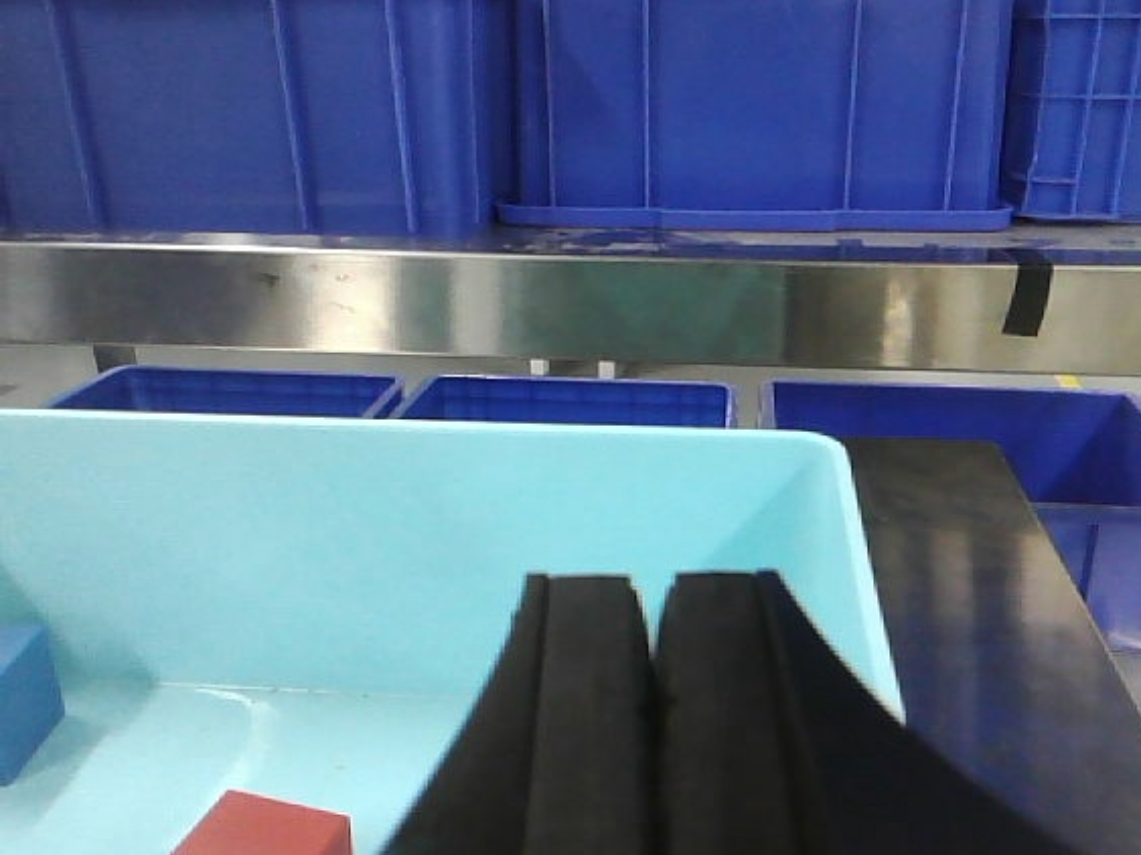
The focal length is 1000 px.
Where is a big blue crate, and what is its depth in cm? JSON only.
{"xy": [700, 92], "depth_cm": 68.2}
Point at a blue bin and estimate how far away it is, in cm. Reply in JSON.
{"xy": [128, 390], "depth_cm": 137.3}
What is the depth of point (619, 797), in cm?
7.8
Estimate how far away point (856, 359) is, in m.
0.535
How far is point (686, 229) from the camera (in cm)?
67.3
